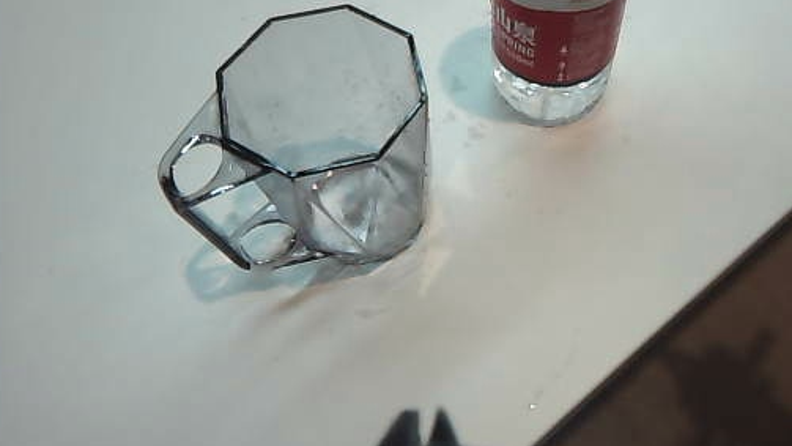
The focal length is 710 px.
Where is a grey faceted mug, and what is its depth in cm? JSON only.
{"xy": [310, 134], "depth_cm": 35.7}
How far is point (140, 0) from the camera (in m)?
0.434
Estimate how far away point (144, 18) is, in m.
0.427
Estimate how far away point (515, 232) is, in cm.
35.4
